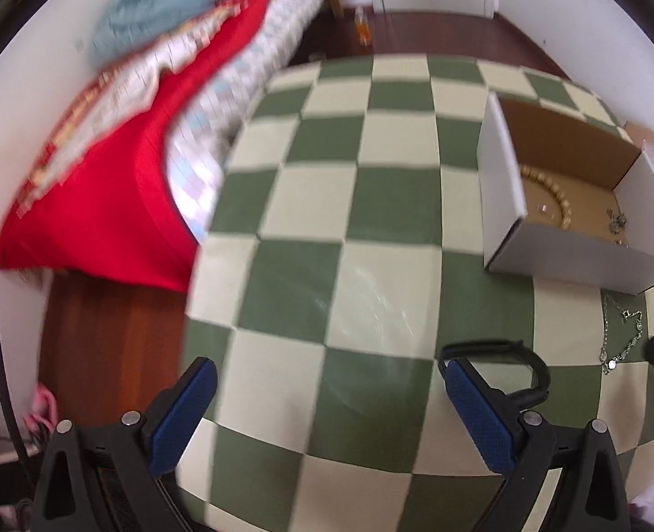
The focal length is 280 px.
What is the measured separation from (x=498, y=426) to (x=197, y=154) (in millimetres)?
363

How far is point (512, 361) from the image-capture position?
14.7 centimetres

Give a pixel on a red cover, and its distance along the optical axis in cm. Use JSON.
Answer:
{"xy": [116, 165], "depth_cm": 28.5}

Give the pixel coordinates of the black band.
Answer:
(500, 349)

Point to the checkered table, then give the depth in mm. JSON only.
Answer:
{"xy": [355, 206], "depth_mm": 219}

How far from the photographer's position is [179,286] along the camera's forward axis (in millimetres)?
517

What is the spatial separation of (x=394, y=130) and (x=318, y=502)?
0.322m

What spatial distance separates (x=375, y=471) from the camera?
0.466 feet

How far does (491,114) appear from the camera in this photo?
151mm

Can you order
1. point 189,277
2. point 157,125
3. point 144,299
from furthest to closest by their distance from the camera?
point 144,299
point 189,277
point 157,125

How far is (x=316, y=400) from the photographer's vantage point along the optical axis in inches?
6.68

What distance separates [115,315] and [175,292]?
0.342 m

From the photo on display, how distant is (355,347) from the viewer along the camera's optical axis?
17.8cm

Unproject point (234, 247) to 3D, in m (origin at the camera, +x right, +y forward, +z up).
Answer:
(-0.080, 0.233, 0.017)

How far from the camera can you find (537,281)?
16.1cm

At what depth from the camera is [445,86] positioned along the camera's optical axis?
25.9 centimetres

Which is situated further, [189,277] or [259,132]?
[189,277]

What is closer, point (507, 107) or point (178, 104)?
point (507, 107)

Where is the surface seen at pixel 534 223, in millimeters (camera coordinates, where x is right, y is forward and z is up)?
(106, 112, 23)

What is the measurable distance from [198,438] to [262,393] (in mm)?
75
